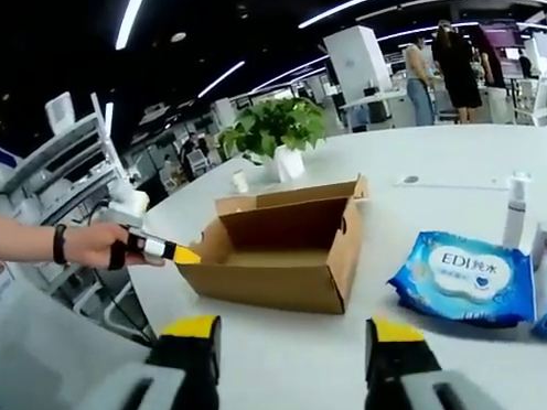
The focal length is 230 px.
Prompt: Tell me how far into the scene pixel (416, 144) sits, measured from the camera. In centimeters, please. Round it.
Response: About 68 cm

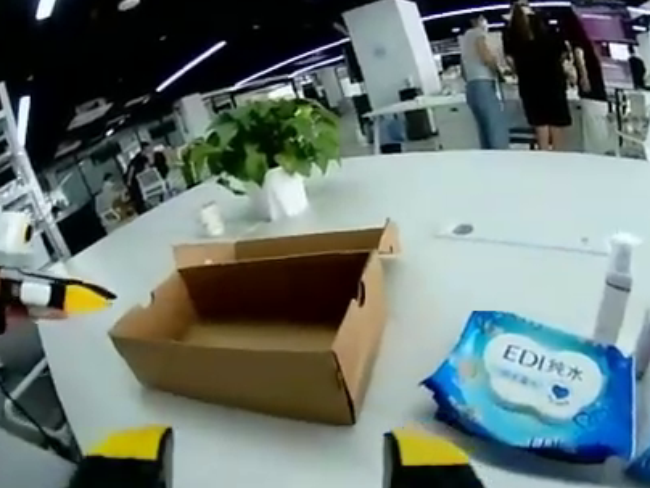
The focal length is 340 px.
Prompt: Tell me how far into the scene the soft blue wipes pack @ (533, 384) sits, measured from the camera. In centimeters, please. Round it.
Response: About 21 cm

